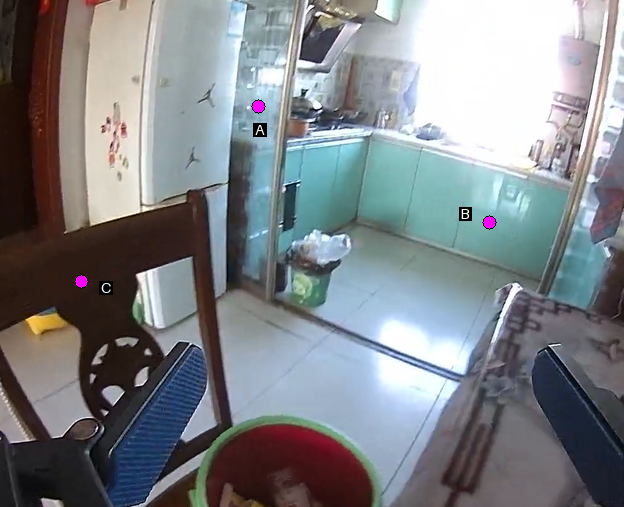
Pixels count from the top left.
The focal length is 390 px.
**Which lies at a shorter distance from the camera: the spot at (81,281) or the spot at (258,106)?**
The spot at (81,281)

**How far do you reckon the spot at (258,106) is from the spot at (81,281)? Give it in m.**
1.48 m

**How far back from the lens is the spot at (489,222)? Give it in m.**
2.64 m

